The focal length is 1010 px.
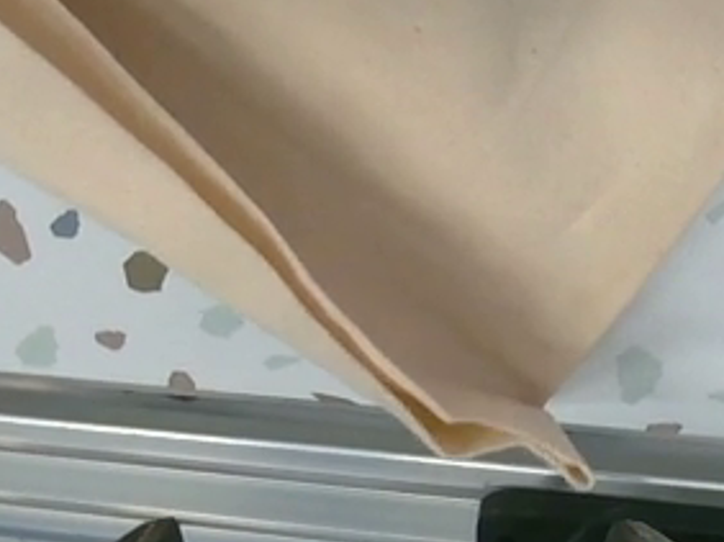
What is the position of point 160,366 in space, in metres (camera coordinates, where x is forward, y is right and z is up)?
(0.305, -0.060, -0.029)

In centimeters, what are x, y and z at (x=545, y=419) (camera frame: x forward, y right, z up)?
(28.1, 5.2, -4.2)

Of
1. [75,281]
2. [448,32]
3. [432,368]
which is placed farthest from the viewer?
[75,281]

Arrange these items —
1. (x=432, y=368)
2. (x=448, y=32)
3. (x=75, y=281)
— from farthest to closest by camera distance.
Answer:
1. (x=75, y=281)
2. (x=432, y=368)
3. (x=448, y=32)

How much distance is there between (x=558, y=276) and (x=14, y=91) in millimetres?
141

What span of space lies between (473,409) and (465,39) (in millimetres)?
94

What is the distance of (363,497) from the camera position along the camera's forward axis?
325mm

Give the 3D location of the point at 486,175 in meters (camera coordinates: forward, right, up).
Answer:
(0.245, 0.030, 0.022)

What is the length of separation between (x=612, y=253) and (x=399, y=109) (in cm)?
6.3

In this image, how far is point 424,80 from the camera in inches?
9.20

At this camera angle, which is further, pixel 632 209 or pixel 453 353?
pixel 453 353

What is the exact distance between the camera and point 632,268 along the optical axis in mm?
252

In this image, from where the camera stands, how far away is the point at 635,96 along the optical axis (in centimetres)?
22.6

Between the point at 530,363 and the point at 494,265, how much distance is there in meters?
0.033

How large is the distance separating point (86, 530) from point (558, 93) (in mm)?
237

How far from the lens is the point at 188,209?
0.264m

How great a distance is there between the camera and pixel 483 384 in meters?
0.274

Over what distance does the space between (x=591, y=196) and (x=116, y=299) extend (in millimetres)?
136

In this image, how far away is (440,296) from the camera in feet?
0.877

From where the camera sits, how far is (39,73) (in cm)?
24.9

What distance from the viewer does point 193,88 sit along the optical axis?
0.246 meters

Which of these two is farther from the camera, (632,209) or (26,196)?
(26,196)

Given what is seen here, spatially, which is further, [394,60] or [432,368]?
[432,368]
